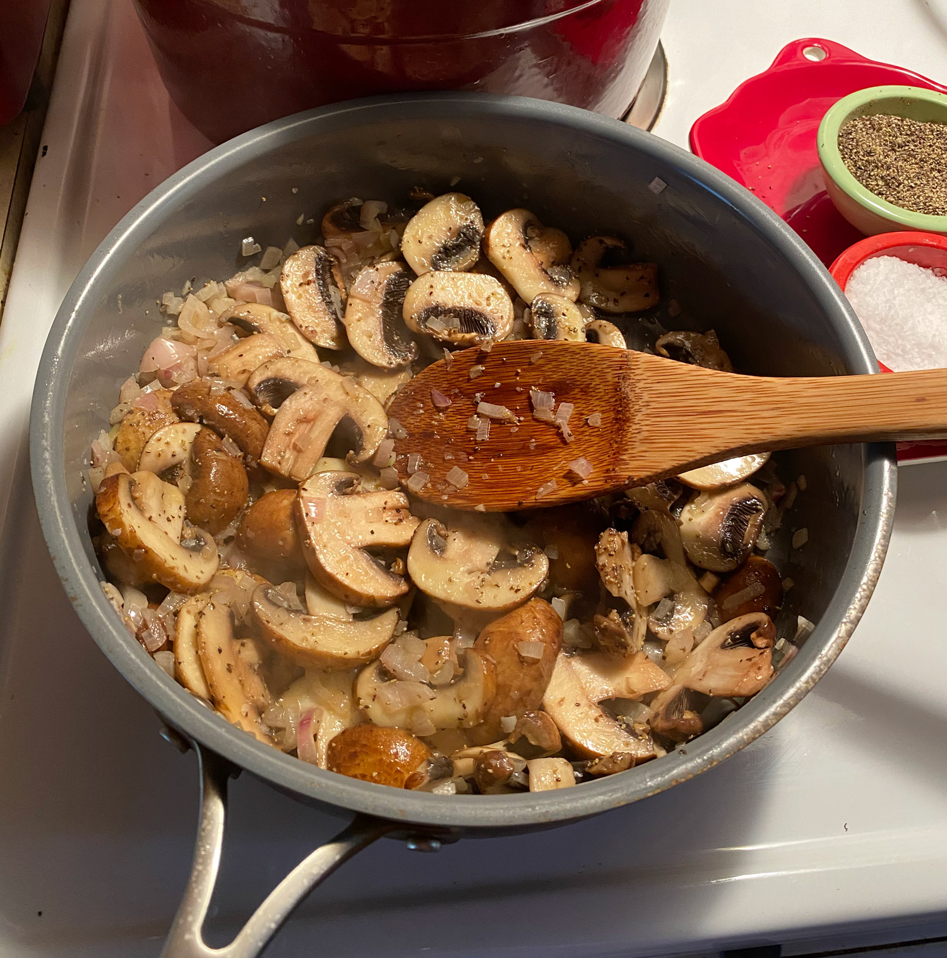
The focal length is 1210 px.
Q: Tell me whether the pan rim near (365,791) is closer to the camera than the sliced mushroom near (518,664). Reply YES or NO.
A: YES.
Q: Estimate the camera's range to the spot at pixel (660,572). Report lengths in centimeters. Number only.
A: 41.1
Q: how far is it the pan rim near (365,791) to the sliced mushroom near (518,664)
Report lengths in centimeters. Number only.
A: 7.8
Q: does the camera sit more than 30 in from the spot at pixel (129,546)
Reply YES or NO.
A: NO.
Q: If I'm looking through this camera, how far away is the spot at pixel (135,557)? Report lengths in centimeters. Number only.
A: 37.1
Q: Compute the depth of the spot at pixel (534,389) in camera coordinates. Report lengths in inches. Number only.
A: 16.2
